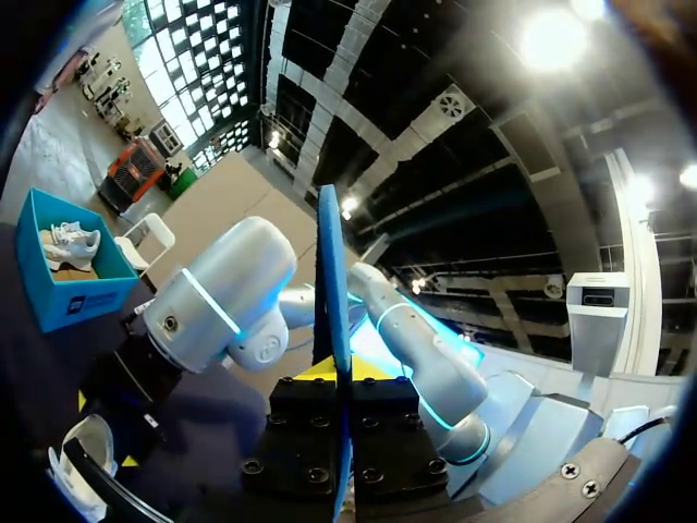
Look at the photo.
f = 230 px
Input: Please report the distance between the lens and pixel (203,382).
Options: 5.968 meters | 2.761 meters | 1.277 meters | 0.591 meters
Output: 0.591 meters
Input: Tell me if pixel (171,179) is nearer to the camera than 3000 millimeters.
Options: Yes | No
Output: No
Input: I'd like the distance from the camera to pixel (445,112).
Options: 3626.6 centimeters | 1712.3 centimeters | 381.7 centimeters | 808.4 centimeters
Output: 381.7 centimeters
